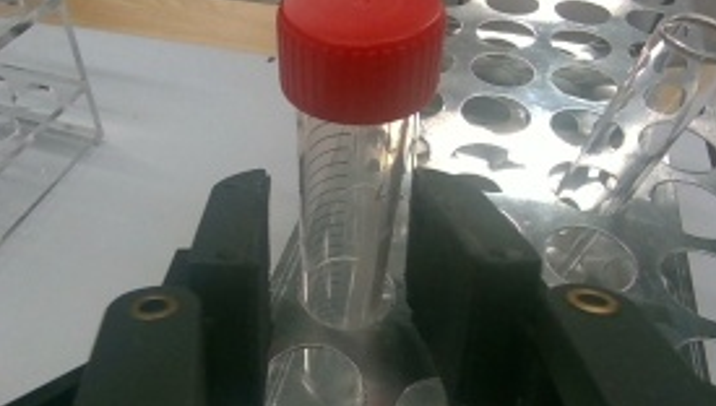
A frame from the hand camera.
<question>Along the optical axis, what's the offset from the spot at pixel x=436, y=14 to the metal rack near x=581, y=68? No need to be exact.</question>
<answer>119 millimetres</answer>
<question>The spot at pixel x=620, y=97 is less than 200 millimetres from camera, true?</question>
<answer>Yes</answer>
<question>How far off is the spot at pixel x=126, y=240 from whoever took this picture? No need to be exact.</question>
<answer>213 millimetres</answer>
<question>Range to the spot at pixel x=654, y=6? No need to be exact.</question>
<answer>216 millimetres</answer>
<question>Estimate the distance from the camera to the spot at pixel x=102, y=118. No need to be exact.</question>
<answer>264 millimetres</answer>
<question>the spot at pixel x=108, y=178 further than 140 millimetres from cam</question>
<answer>Yes</answer>
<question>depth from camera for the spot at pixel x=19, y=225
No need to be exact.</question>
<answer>212 millimetres</answer>
